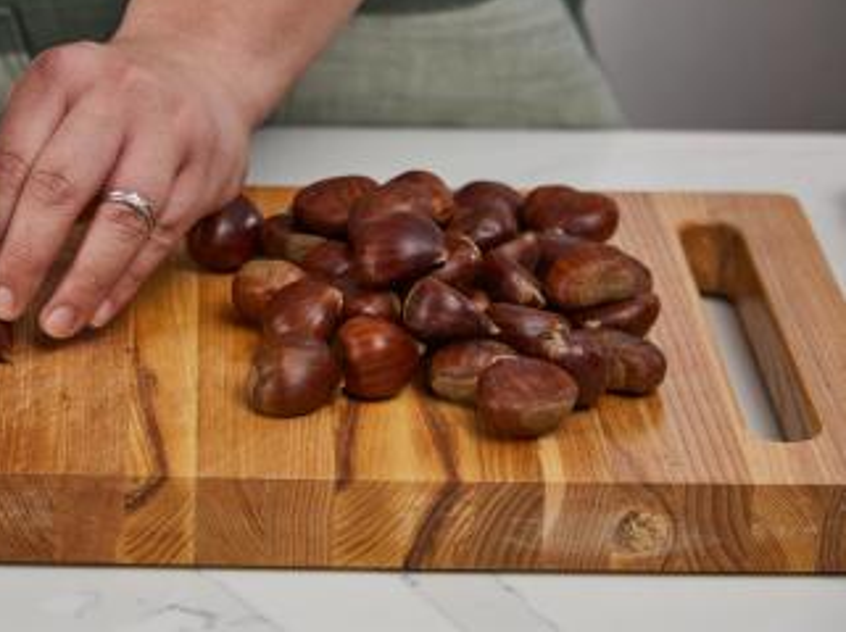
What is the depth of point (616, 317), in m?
0.943
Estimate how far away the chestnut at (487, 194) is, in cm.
101.3
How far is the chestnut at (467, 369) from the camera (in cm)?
90.7
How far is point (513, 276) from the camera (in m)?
0.949
